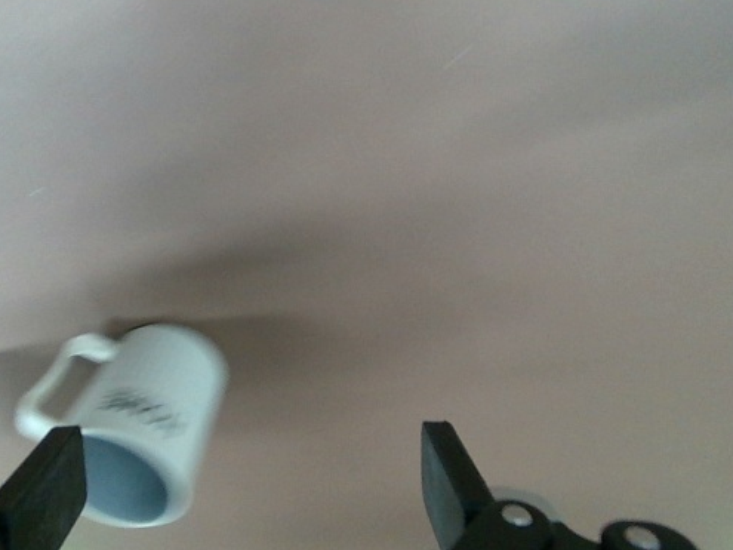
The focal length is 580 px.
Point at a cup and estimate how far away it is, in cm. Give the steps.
Position in the image: (144, 412)
Edge pixels: (86, 516), (141, 327)
Size in the image = √((141 - 86)² + (516 - 327)²) = 197 px
Actual size ≈ 11.7 cm
Distance from the camera = focal length × actual size / size in the image = 580 × 11.7 / 197 = 34.4 cm
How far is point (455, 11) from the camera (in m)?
0.265
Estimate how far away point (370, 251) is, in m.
0.335
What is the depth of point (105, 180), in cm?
34.3
